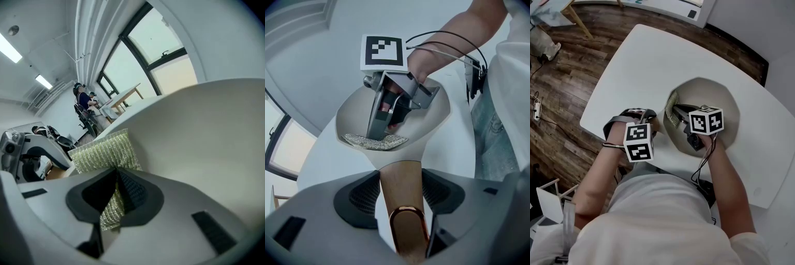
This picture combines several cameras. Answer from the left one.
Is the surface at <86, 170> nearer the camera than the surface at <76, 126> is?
Yes
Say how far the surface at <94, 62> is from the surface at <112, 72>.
0.64 meters
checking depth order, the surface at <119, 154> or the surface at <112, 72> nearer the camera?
The surface at <119, 154>
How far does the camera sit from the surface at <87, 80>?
2.63 meters
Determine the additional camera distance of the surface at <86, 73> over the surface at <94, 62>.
0.38 meters
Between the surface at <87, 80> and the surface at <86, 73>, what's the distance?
0.78 meters
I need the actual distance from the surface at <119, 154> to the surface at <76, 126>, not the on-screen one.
4.58 meters
